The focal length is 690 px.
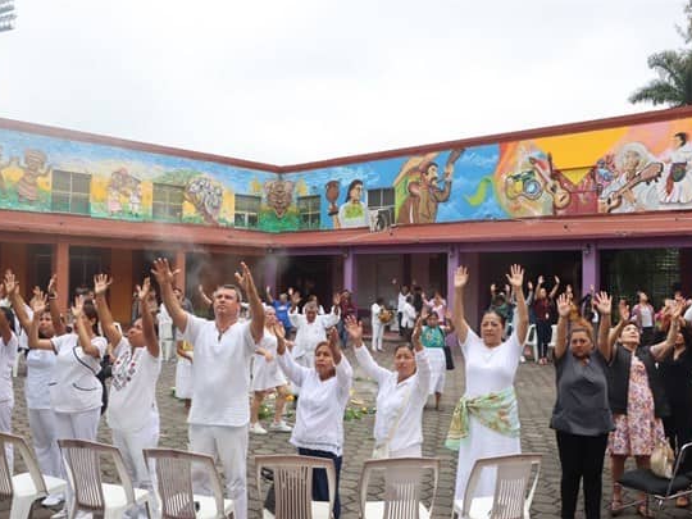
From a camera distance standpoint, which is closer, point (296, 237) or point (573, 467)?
point (573, 467)

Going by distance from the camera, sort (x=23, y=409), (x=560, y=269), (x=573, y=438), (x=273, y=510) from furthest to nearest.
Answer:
(x=560, y=269)
(x=23, y=409)
(x=573, y=438)
(x=273, y=510)

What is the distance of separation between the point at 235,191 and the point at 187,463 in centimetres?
2339

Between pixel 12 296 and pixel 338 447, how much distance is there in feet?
10.5

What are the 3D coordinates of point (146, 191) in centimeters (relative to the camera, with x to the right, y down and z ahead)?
(-695, -237, 2406)

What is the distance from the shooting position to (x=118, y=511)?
4.31 metres

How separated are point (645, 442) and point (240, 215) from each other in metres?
22.5

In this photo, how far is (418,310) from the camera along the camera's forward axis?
1895 cm

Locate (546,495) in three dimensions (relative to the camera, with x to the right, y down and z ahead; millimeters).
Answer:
(1837, 2160, 6346)

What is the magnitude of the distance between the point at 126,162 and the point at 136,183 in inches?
31.7

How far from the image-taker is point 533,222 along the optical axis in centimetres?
2013

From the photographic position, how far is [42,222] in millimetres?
20839

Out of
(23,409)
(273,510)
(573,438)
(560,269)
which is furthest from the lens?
(560,269)

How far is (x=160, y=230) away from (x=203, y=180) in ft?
9.99

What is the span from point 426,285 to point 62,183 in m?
12.7

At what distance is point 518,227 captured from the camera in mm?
19818

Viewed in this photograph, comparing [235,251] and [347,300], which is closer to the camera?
[347,300]

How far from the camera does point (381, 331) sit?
1859 centimetres

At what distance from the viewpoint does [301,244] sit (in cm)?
2471

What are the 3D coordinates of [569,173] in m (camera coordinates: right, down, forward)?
(6.38, -2.45, 19.78)

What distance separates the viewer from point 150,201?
2420 centimetres

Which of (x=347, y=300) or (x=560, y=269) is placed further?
(x=560, y=269)

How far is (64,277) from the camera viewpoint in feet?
65.1
